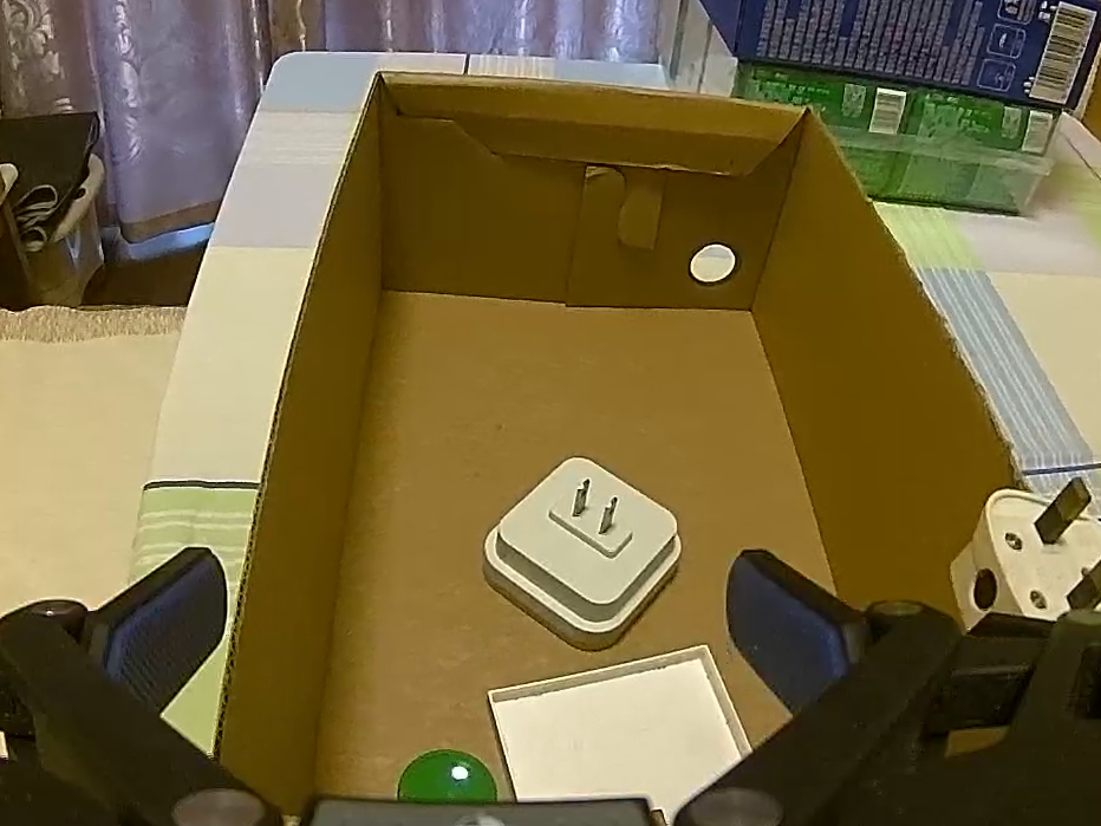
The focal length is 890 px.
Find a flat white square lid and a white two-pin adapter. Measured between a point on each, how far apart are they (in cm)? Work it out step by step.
Flat white square lid: at (617, 722), depth ≈ 29.9 cm
White two-pin adapter: at (581, 566), depth ≈ 32.1 cm
Gap across the image ≈ 5.6 cm
Depth gap = 32.1 − 29.9 = 2.2 cm
Total distance = √(gap across the image² + depth gap²) = √(5.6² + 2.2²) = 6.0 cm
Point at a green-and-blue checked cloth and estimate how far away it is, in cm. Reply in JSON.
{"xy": [1080, 271], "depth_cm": 54.8}
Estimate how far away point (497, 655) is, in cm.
32.2
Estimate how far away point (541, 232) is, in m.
0.449
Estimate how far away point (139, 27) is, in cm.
147.6
